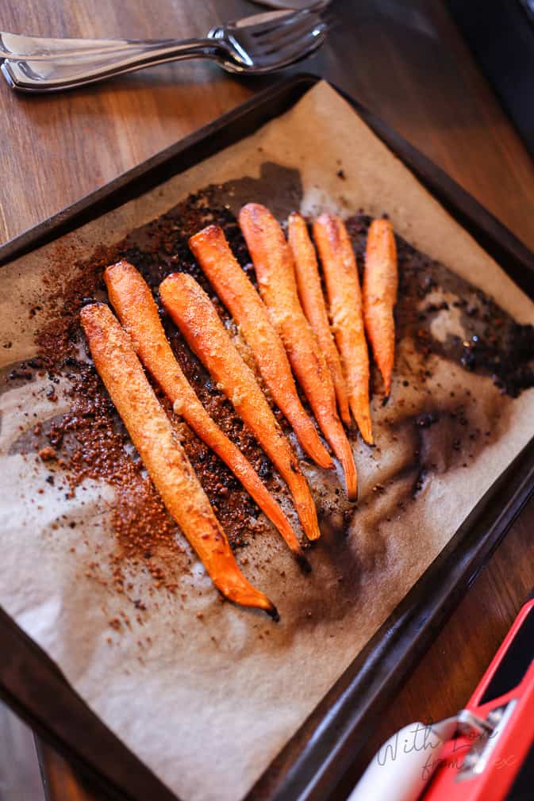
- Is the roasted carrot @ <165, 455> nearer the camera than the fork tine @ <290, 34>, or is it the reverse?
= roasted carrot
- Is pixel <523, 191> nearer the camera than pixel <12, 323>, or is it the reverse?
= pixel <12, 323>
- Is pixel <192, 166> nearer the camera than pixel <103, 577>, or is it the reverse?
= pixel <103, 577>
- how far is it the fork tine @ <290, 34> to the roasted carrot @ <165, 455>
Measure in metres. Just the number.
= 0.276
